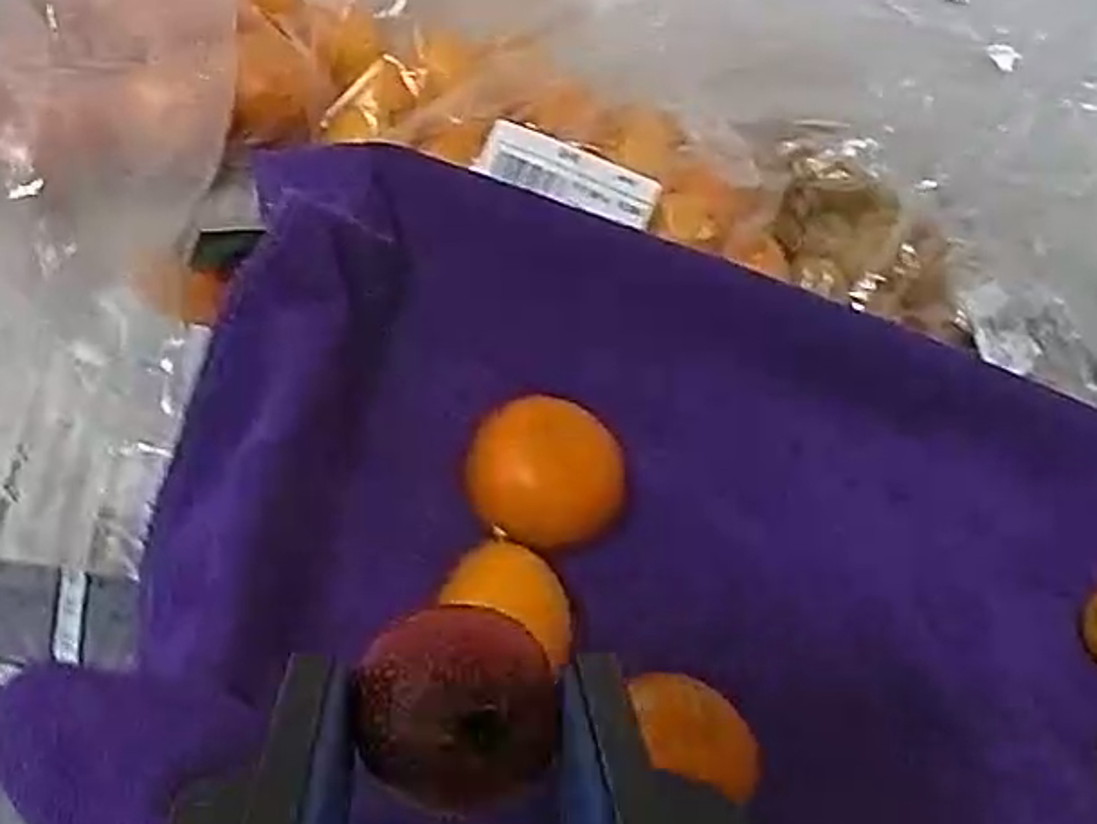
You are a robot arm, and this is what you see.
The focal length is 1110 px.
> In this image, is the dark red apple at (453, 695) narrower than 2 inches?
Yes
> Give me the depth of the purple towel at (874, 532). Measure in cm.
Around 32.4 centimetres
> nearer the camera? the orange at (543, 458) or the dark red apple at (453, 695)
The dark red apple
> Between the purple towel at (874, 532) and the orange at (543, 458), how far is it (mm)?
Around 125 millimetres
